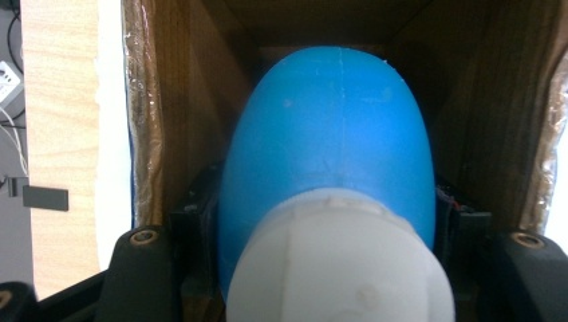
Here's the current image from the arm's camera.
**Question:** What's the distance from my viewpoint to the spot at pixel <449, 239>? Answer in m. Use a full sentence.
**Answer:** From the lens, the spot at pixel <449, 239> is about 0.073 metres away.

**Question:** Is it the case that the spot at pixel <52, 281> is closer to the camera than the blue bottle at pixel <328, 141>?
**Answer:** No

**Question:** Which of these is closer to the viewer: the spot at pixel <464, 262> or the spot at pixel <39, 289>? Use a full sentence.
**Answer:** Measured from the camera, the closer of the spot at pixel <464, 262> and the spot at pixel <39, 289> is the spot at pixel <464, 262>.

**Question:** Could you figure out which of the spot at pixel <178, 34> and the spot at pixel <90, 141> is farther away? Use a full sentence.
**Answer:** When the spot at pixel <178, 34> and the spot at pixel <90, 141> are compared by camera distance, the farther is the spot at pixel <90, 141>.

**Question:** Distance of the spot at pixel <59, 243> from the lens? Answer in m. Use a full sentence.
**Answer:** The depth at the spot at pixel <59, 243> is 0.270 metres.

